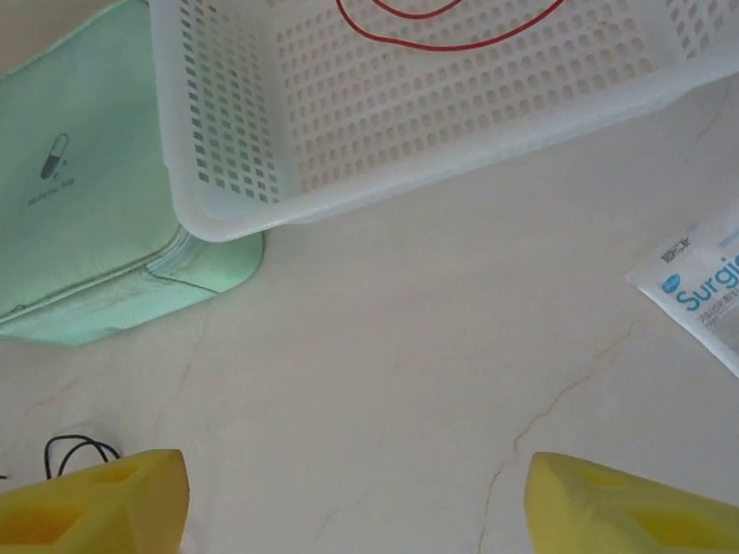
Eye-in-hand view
### Suppose the image is mirrored so that its top and bottom trade places. Is the white-and-blue paper packet near (720, 280) then on the right or left side?
right

### Turned upside down, would this picture show the white-and-blue paper packet near (720, 280) on the gripper's right?
no

